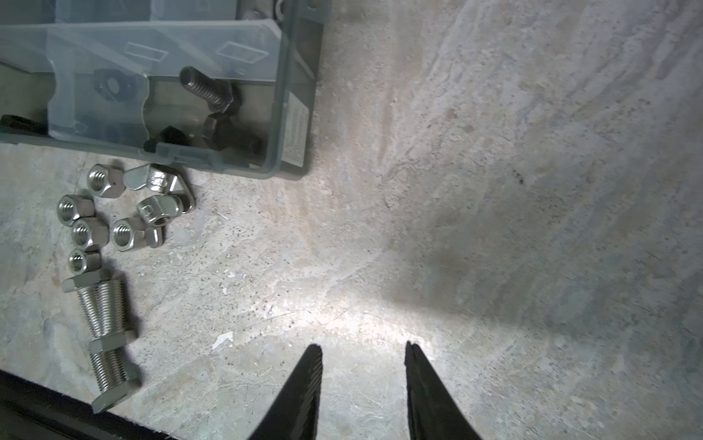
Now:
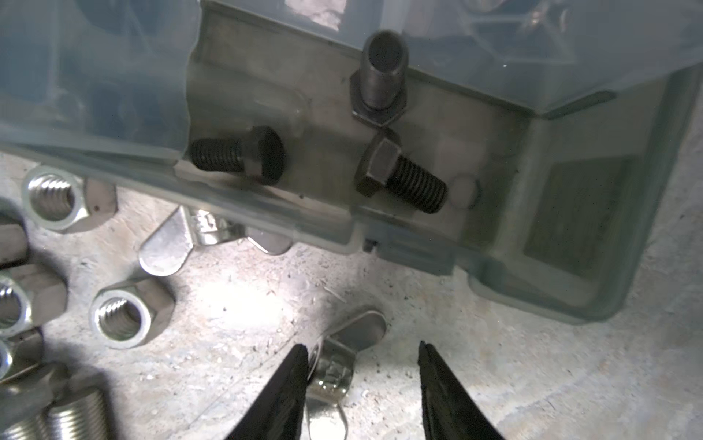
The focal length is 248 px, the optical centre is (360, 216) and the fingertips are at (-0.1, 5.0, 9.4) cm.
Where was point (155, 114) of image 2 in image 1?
[130, 132]
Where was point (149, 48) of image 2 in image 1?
[130, 105]
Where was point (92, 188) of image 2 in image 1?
[112, 174]
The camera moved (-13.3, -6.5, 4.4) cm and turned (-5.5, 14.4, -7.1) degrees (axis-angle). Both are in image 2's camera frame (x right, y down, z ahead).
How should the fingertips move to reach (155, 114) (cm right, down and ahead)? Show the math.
Match in image 1: (130, 132)
Lens distortion: small
Corrected for the turn = (130, 132) rotated by (5.5, -14.4, 7.1) degrees = (-24, 23)
Shift in x = -24 − 155 = -179 px
Pixels from centre = -24 − 360 = -384 px
Depth = (focal length × move right − pixels from centre × move ahead) / shift = (248 × (-13.3) − (-384) × 4.4) / (-179) = (-3298.4 − (-1689.6)) / (-179) = -1608.8 / (-179) = 9.0 cm
Right of the camera ≈ -7.5 cm
Down from the camera ≈ -3.5 cm
From the fingertips = (right, down, depth) − fingertips = (-7.5, -3.5, 9.0) − (-0.1, 5.0, 9.4) = (-7.4, -8.5, -0.4) cm
Is that point where the fingertips would close? no
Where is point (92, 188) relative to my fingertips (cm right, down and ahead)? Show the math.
Match in image 1: (112, 174)
Lens distortion: small
Corrected for the turn = (112, 174) rotated by (5.5, -14.4, 7.1) degrees = (-60, 78)
Shift in x = -60 − 92 = -152 px
Pixels from centre = -60 − 360 = -420 px
Depth = (focal length × move right − pixels from centre × move ahead) / shift = (248 × (-13.3) − (-420) × 4.4) / (-152) = (-3298.4 − (-1848)) / (-152) = -1450.4 / (-152) = 9.5 cm
Right of the camera = (x − centre x) × depth / focal length = (92 − 360) × 9.5 / 248 = -10.3 cm
Down from the camera = (y − centre y) × depth / focal length = (188 − 216) × 9.5 / 248 = -1.1 cm
From the fingertips = (right, down, depth) − fingertips = (-10.3, -1.1, 9.5) − (-0.1, 5.0, 9.4) = (-10.2, -6.1, 0.1) cm
Is that point where the fingertips would close? no
